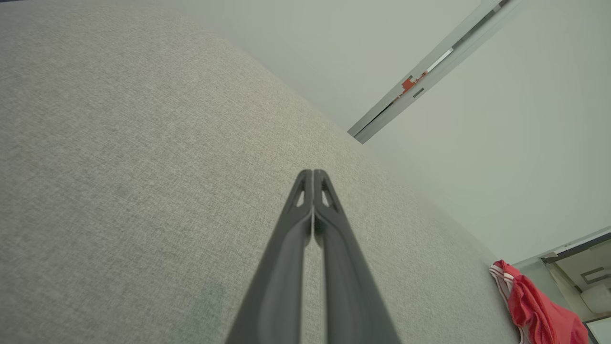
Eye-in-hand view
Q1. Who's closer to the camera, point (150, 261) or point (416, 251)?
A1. point (150, 261)

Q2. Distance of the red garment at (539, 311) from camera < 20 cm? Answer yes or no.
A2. no

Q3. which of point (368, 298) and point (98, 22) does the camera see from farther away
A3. point (98, 22)

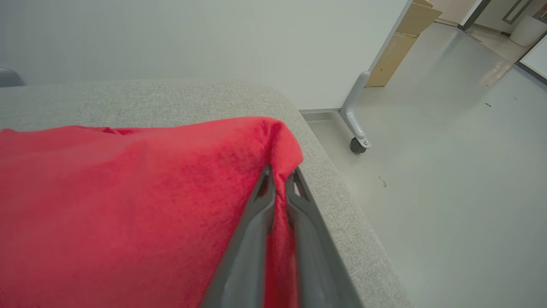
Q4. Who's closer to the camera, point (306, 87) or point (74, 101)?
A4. point (74, 101)

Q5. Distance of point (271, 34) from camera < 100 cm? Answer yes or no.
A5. yes

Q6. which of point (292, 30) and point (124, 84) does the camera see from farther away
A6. point (292, 30)

